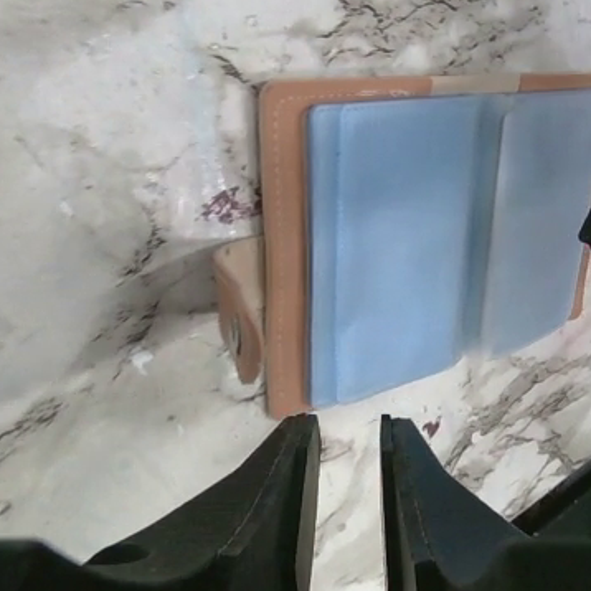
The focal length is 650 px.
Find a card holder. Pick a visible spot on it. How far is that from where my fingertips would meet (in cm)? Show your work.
Where the fingertips would meet: at (349, 431), depth ≈ 14.9 cm
Card holder: at (448, 205), depth ≈ 21.1 cm
Ahead = object depth - fingertip depth = 21.1 - 14.9 = 6.2 cm
Right of the fingertips ≈ 2.9 cm
Down from the fingertips ≈ -6.6 cm
Straight-line distance = √(ahead² + right² + down²) = √(6.2² + 2.9² + (-6.6)²) = 9.5 cm
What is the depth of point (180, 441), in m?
0.19
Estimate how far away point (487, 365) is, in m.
0.28
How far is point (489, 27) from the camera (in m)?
0.21
